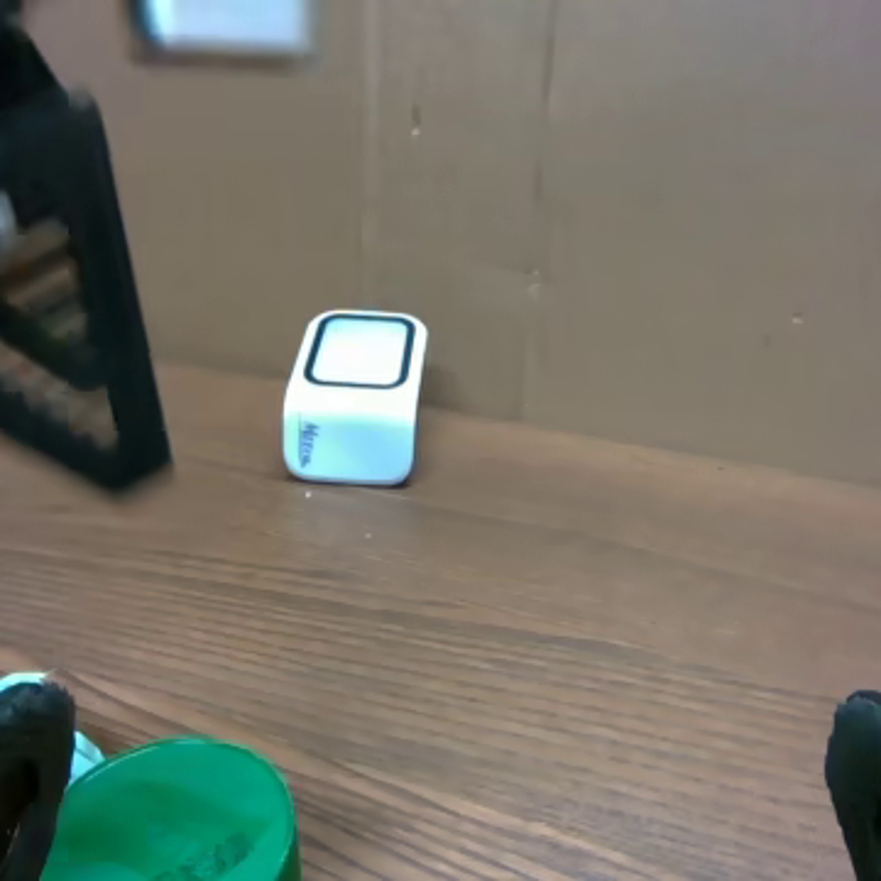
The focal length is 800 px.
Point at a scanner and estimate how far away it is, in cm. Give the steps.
Pixel: (356, 400)
Edges: (286, 391), (420, 403)
Size in the image = √((420 - 286)² + (403 - 391)²) = 135 px
Real size ≈ 9.1 cm
Depth = focal length × real size / size in the image = 800 × 9.1 / 135 = 53.9 cm
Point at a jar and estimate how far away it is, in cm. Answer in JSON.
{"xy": [179, 811], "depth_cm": 20.5}
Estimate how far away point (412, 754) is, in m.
0.33
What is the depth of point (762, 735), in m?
0.35
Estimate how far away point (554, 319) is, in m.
0.62
